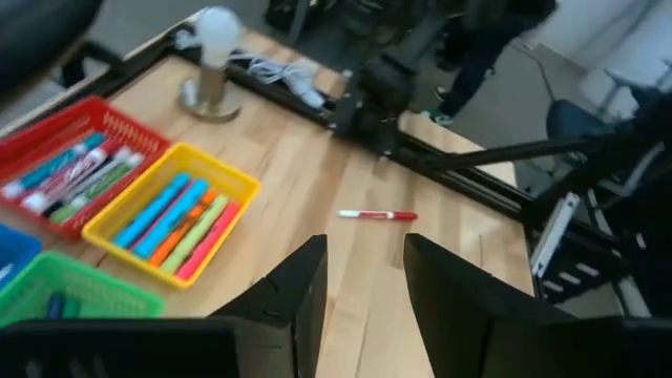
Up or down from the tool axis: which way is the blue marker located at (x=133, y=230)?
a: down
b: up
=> a
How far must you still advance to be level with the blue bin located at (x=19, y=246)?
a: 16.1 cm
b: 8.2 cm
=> a
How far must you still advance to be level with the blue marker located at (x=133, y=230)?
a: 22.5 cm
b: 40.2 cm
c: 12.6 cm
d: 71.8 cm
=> a
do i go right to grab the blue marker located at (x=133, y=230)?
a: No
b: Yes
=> a
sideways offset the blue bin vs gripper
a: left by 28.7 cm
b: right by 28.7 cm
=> a
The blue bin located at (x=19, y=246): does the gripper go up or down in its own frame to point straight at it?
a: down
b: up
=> a
